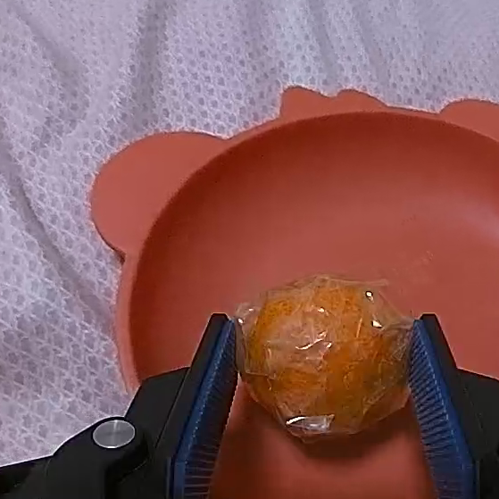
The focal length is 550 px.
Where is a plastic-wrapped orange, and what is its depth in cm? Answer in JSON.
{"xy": [322, 345], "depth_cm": 10.7}
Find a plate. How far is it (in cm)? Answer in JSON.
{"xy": [446, 208], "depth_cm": 18.4}
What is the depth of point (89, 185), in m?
0.159
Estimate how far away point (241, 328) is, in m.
0.118
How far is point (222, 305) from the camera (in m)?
0.146
